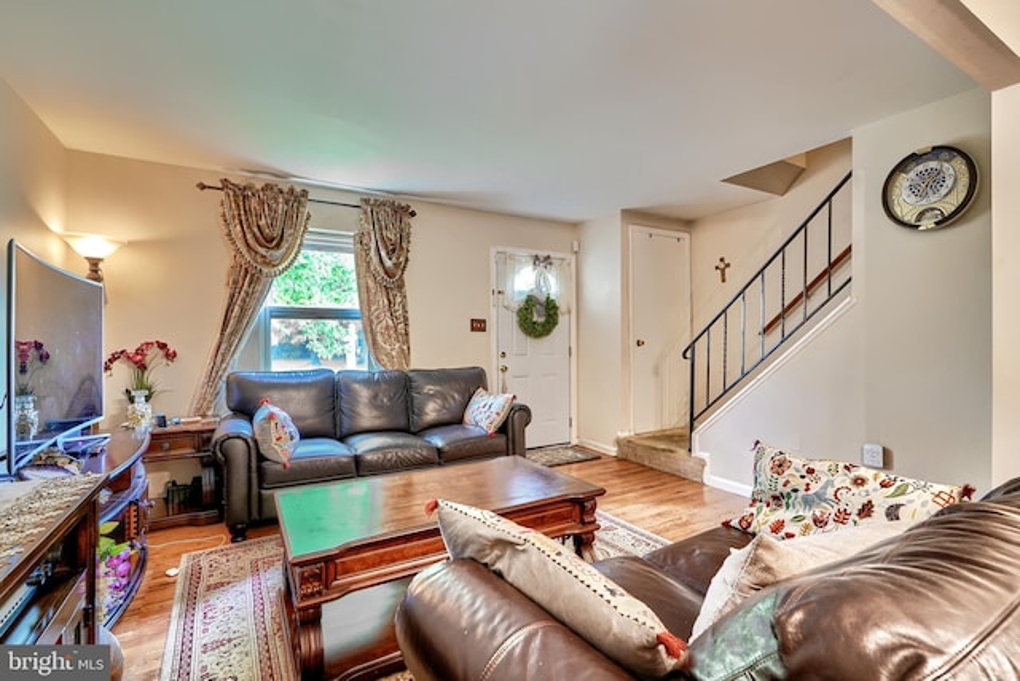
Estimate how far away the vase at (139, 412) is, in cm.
292.1
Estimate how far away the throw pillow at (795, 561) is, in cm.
78.9
